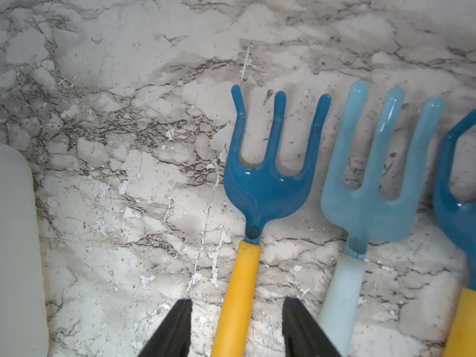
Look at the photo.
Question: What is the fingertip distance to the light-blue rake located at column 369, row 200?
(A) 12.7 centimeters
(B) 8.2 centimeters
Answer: A

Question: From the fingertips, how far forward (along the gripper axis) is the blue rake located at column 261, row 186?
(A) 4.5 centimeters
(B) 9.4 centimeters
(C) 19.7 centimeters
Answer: B

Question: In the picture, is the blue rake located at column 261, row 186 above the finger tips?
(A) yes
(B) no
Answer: A

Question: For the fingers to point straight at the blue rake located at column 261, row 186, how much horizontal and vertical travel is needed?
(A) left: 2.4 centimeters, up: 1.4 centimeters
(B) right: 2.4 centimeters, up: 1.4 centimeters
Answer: B

